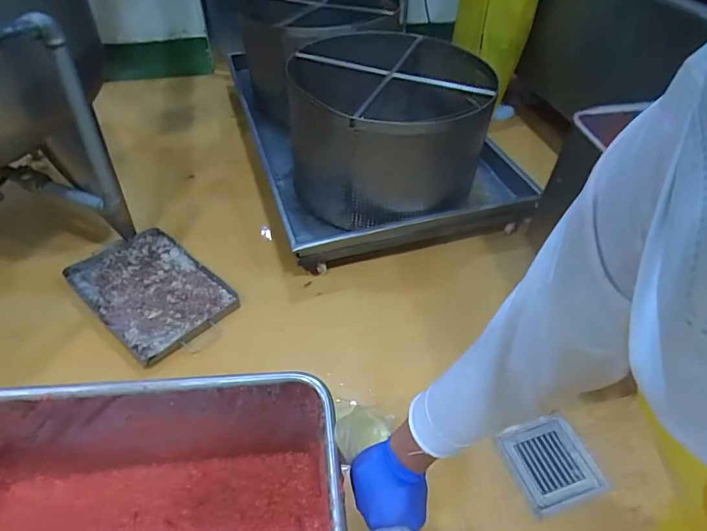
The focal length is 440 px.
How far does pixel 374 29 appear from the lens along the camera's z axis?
2.024 meters

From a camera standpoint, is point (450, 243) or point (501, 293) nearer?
point (501, 293)

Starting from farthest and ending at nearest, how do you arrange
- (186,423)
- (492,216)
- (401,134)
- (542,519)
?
1. (492,216)
2. (401,134)
3. (542,519)
4. (186,423)

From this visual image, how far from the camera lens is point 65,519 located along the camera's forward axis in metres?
0.768

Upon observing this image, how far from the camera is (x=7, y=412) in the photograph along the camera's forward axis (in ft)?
2.088

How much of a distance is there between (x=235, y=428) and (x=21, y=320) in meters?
1.258

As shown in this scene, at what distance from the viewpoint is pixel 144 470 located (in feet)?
2.709

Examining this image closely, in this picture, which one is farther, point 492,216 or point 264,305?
point 492,216

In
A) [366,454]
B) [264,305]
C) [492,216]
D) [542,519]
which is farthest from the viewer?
[492,216]

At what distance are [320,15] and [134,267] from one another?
150.8 centimetres

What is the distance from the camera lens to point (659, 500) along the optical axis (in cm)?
121.7

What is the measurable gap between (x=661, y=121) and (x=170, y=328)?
1.559 m

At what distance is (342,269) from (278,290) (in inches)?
10.68

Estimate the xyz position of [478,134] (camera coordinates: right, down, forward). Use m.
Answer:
(0.476, -0.499, 1.669)

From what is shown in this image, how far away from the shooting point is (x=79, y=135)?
1395 millimetres

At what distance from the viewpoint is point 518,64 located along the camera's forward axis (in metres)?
2.493

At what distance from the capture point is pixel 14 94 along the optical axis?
3.949 feet

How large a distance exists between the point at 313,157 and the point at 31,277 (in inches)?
47.21

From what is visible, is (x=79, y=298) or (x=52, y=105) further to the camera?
(x=79, y=298)

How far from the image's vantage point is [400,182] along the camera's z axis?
169.8cm

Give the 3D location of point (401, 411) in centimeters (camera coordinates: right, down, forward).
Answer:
(15.3, 47.1, 141.6)

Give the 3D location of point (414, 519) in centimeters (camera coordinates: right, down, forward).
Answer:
(7.9, 33.2, 57.3)

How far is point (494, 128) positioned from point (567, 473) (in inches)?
77.17
